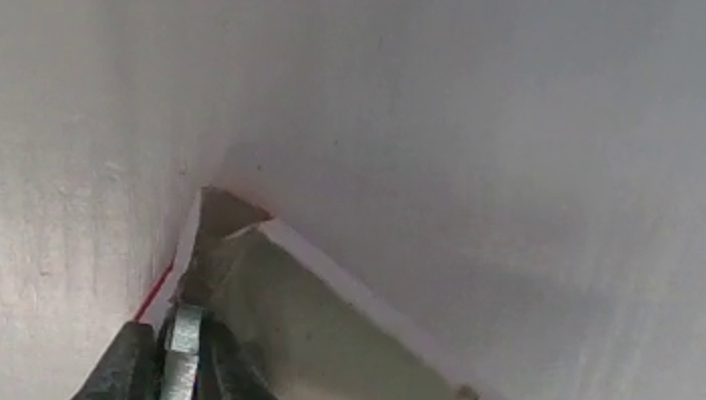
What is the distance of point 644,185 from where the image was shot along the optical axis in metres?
0.141

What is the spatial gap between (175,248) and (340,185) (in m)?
0.030

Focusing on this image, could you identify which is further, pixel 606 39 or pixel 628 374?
pixel 628 374

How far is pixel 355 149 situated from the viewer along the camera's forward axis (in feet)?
0.451

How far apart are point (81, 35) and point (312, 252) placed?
0.166ft

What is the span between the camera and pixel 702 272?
0.147m

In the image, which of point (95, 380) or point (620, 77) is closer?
point (95, 380)

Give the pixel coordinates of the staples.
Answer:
[182, 368]

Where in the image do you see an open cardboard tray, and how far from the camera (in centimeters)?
(330, 356), 14.6 centimeters

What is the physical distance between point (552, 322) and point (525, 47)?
47mm

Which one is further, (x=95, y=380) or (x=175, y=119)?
(x=175, y=119)

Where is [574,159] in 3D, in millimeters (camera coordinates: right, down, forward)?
(32, -6, 139)

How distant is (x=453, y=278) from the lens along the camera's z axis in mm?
147

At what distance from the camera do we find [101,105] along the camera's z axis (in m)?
0.133

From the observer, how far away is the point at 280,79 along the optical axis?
13.3 centimetres

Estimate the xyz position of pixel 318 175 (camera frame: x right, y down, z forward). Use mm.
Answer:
(-6, -4, 139)

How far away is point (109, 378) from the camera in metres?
0.108

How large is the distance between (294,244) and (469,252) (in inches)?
1.10

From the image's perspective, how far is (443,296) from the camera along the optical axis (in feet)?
0.486
